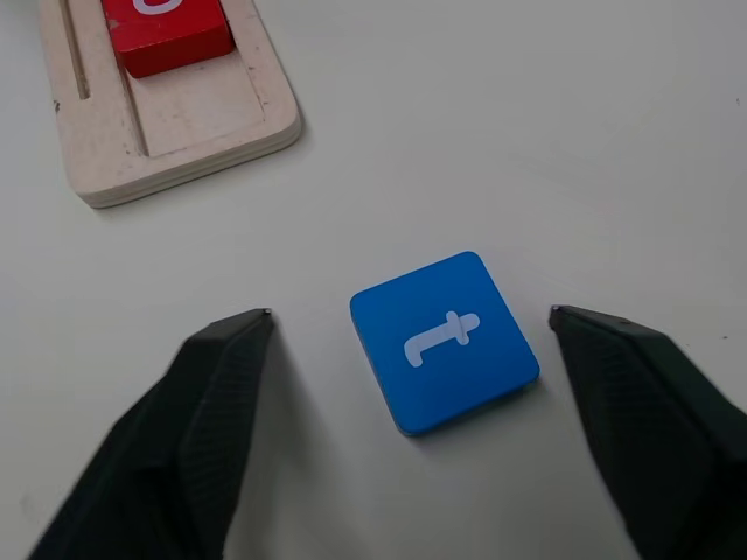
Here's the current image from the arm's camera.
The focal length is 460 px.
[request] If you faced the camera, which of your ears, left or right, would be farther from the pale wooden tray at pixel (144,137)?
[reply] left
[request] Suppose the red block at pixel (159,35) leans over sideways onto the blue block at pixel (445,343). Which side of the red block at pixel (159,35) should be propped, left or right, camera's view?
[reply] right
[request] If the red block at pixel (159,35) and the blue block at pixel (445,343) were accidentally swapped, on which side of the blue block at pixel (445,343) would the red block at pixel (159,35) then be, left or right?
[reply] right
